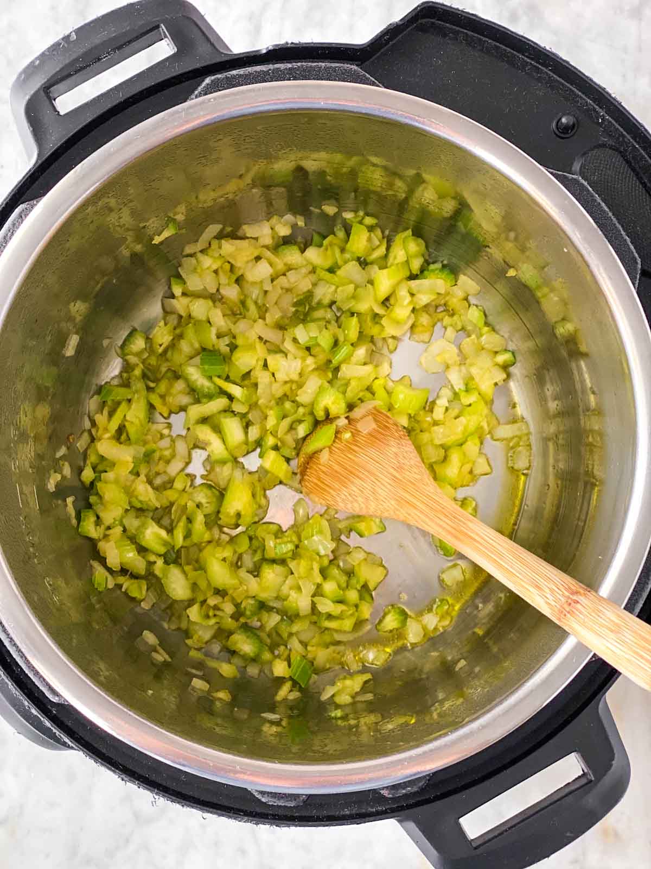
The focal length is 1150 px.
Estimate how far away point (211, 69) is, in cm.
38.9
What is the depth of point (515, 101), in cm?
39.6
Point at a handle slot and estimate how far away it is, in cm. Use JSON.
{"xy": [525, 799], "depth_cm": 46.5}
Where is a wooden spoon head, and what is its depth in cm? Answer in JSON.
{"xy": [367, 468], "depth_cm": 43.3}
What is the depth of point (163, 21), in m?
0.38
